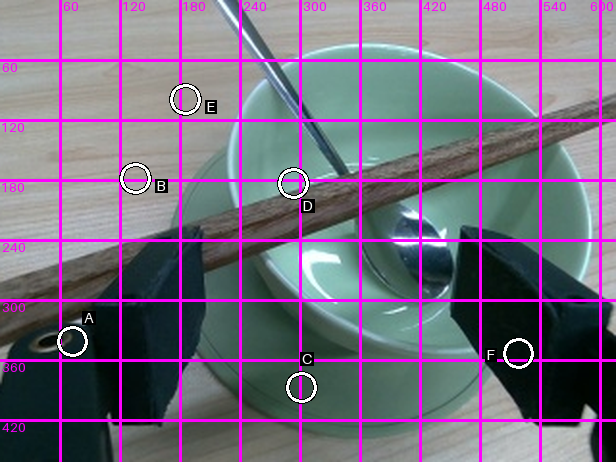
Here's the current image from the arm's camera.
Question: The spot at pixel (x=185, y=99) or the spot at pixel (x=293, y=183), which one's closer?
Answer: the spot at pixel (x=293, y=183)

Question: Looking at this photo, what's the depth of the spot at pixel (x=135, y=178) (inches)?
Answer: 7.8 inches

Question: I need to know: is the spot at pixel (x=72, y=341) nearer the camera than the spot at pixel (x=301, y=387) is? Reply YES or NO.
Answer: YES

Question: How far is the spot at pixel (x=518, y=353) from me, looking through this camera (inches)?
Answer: 3.1 inches

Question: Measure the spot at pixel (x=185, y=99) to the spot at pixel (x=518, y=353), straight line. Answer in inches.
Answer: 8.2 inches

